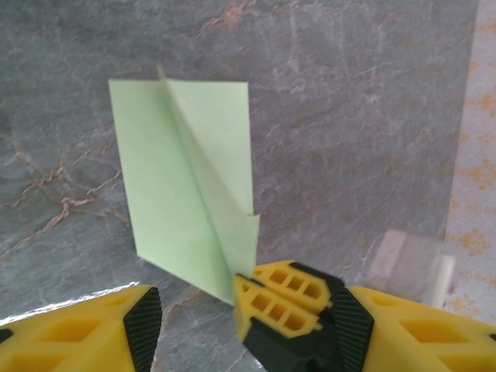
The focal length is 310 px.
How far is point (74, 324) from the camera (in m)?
0.07
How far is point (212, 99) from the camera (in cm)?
19.8
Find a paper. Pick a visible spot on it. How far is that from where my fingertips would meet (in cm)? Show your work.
Where the fingertips would meet: pixel (248, 299), depth ≈ 9.4 cm
Paper: pixel (183, 131), depth ≈ 18.6 cm
Forward = object depth − fingertip depth = 18.6 − 9.4 = 9.2 cm
Right of the fingertips ≈ -3.8 cm
Down from the fingertips ≈ -6.9 cm
Distance = √(forward² + right² + down²) = √(9.2² + (-3.8)² + (-6.9)²) = 12.1 cm
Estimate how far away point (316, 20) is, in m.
0.26
